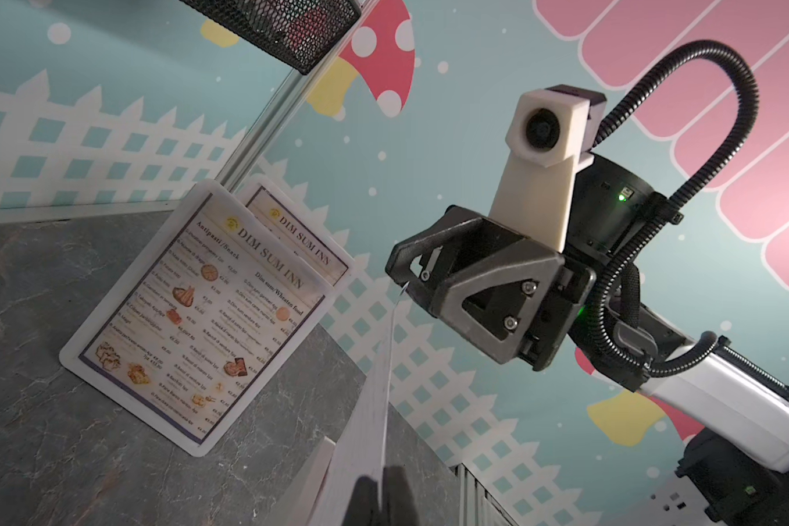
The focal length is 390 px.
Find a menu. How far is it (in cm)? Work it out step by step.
Position in the image: (192, 340)
Endpoints: (128, 407), (272, 234)
Apparent span = √((272 − 128)² + (407 − 234)²) = 225 px
Real span ≈ 21.8 cm
Depth = focal length × real span ÷ apparent span = 390 × 21.8 ÷ 225 = 37.8 cm
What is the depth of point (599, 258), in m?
0.270
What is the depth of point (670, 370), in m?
0.308
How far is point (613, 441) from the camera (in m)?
0.732
